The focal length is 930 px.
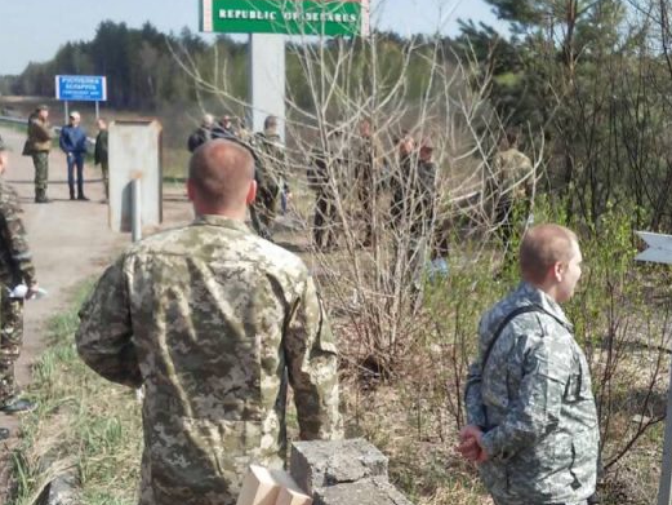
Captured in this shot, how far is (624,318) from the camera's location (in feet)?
17.6

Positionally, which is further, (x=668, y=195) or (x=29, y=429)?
(x=668, y=195)

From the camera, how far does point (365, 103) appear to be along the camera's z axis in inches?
249

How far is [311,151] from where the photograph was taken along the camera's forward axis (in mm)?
6676

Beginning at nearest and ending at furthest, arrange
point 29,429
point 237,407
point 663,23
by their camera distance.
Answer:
point 237,407, point 29,429, point 663,23

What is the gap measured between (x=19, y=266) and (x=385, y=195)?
2.54 meters

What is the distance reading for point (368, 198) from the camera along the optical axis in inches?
260

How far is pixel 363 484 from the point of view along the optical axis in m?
2.28

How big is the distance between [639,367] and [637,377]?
328 millimetres

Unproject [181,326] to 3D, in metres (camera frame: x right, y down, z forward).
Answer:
(-0.46, 0.22, 2.74)

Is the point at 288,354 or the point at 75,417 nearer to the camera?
the point at 288,354

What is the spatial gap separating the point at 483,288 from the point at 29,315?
477 cm

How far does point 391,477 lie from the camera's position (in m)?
5.07

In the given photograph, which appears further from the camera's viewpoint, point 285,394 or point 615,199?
point 615,199

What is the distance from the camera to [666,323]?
544 cm

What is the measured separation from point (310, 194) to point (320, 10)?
1.37 m

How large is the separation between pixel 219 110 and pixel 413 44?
5.26 metres

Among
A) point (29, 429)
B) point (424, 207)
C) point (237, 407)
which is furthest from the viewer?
point (424, 207)

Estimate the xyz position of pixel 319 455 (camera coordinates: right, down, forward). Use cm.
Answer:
(-4, 51, 234)

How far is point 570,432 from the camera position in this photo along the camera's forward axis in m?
3.08

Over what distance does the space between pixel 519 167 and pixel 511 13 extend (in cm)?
933

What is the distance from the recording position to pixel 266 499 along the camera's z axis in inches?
90.2

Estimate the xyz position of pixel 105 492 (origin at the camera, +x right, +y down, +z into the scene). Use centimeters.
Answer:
(-116, 121, 464)
